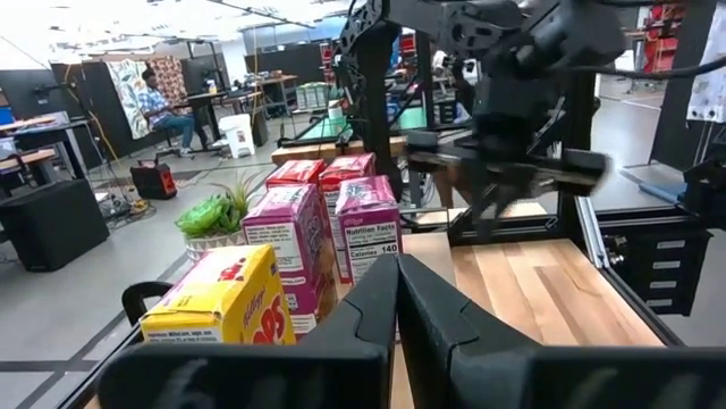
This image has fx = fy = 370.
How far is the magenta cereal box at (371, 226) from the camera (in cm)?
26.0
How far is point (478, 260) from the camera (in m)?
0.672
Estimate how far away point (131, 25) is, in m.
4.545
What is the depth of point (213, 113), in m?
5.457
